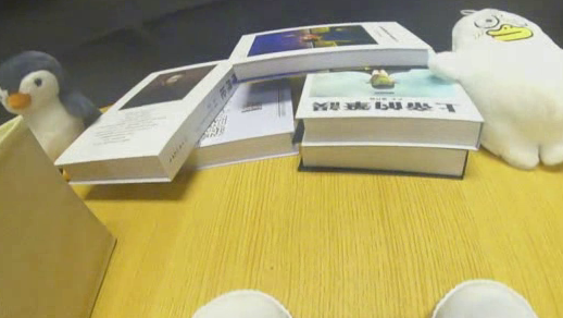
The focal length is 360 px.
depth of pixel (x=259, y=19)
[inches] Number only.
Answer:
27
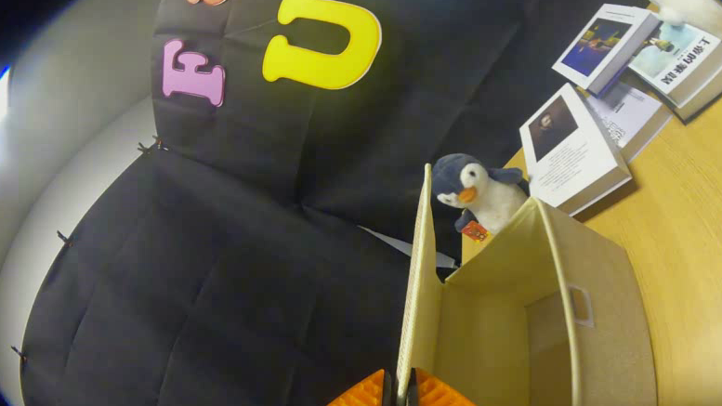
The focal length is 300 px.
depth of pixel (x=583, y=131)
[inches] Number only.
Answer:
14
